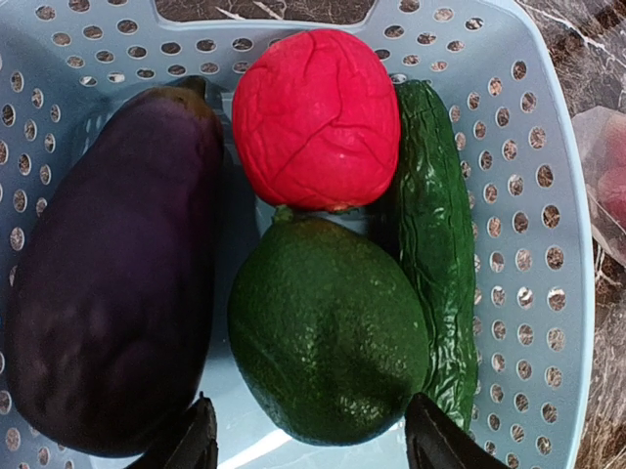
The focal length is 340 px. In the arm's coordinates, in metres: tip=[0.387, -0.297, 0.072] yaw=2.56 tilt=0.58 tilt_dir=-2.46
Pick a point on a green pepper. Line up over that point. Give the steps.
Green pepper: at (328, 343)
Where the gripper would land: (312, 413)
Gap right in the image ≈ 0.002 m
Gap up in the image ≈ 0.024 m
Image right, in the arm's axes = (cos(yaw), sin(yaw)) = (cos(2.56), sin(2.56)) = (-0.836, 0.549)
Image up, in the arm's axes = (-sin(yaw), cos(yaw)) = (-0.549, -0.836)
Move = gap right · image right + gap up · image up = 0.002 · (-0.836, 0.549) + 0.024 · (-0.549, -0.836) = (-0.015, -0.019) m
Target = tip + move = (0.387, -0.297) + (-0.015, -0.019) = (0.372, -0.316) m
Length of the move = √((-0.015)² + (-0.019)²) = 0.024 m
Lined up to begin with (within 0.02 m)? 0.024 ≥ 0.02, so no
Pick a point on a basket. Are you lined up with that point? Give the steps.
Basket: at (548, 195)
Where the gripper would land: (312, 413)
Gap right in the image ≈ 0.085 m
Gap up in the image ≈ 0.067 m
Image right, in the arm's axes = (cos(yaw), sin(yaw)) = (cos(2.56), sin(2.56)) = (-0.836, 0.549)
Image up, in the arm's axes = (-sin(yaw), cos(yaw)) = (-0.549, -0.836)
Move = gap right · image right + gap up · image up = 0.085 · (-0.836, 0.549) + 0.067 · (-0.549, -0.836) = (-0.108, -0.009) m
Target = tip + move = (0.387, -0.297) + (-0.108, -0.009) = (0.279, -0.306) m
Length of the move = √((-0.108)² + (-0.009)²) = 0.108 m
Lined up (within 0.02 m)? 0.108 ≥ 0.02, so no
